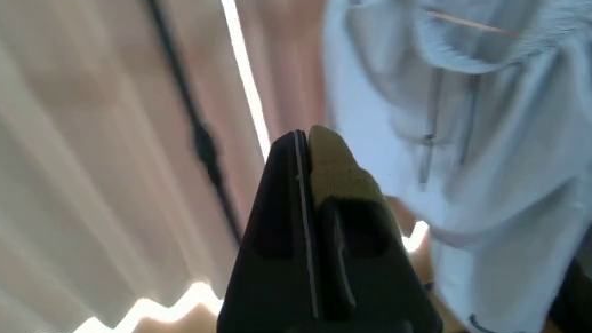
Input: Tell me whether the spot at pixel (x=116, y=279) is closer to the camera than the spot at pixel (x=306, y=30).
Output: no
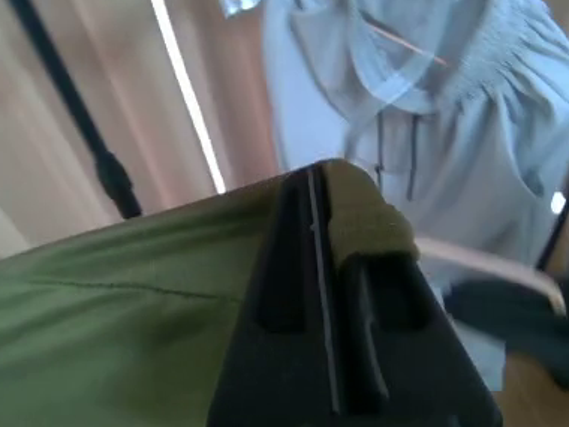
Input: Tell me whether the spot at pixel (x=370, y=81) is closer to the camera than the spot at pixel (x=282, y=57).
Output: yes
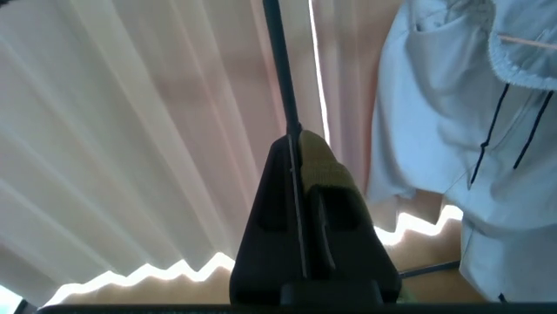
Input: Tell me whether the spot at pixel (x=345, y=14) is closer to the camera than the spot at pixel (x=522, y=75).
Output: no
